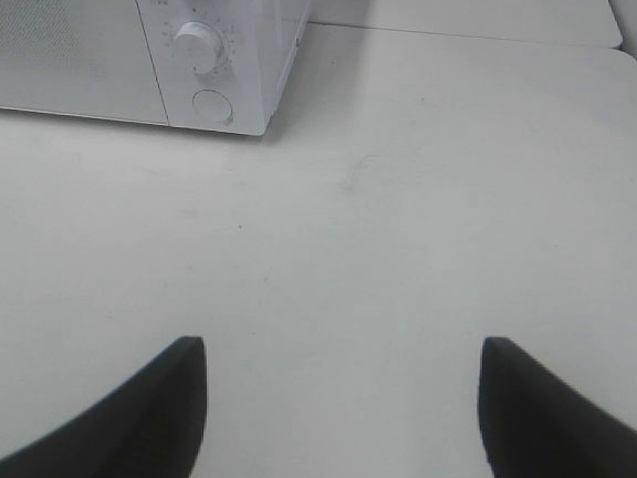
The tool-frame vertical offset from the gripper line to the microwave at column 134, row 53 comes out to four centimetres up.
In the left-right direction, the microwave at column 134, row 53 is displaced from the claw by seventeen centimetres to the left.
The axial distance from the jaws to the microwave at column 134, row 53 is forty centimetres.
